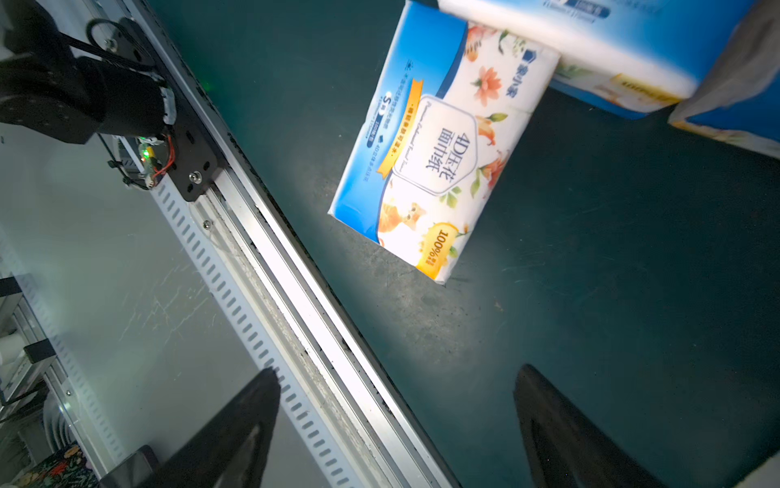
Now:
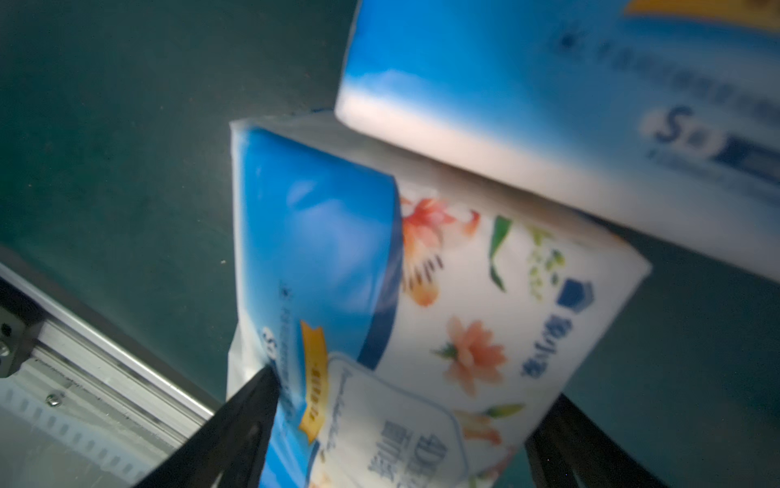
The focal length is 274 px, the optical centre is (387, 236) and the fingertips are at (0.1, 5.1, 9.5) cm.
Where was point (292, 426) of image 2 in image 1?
[375, 167]
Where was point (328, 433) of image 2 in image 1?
[405, 154]
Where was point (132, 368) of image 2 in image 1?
[259, 211]
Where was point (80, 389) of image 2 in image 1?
[223, 222]
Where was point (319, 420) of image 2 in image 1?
[399, 149]
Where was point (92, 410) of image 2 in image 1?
[224, 238]
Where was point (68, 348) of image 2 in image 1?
[228, 190]
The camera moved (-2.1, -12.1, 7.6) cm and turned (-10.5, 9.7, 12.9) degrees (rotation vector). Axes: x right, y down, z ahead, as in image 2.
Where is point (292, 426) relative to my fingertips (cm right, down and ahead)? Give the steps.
Same point in image 1: (375, 167)
Lens distortion: small
Without the rotation = (375, 167) rotated by (10.5, -9.7, -12.9) degrees = (303, 118)
Parallax in y = 118 - 426 = -308 px
Pixels from centre = 118 - 236 = -118 px
Depth = (focal length · move down - pixels from centre · move ahead) / parallax = (274 · (-12.1) - (-118) · 7.6) / (-308) = (-3315.4 - (-896.8)) / (-308) = -2418.6 / (-308) = 7.9 cm
Right of the camera ≈ -2.7 cm
Down from the camera ≈ 5.1 cm
From the fingertips = (right, down, depth) - fingertips = (-2.7, 5.1, 7.9) - (0.1, 5.1, 9.5) = (-2.8, 0.0, -1.6) cm
If I closed now, would that point be between the fingertips? maybe
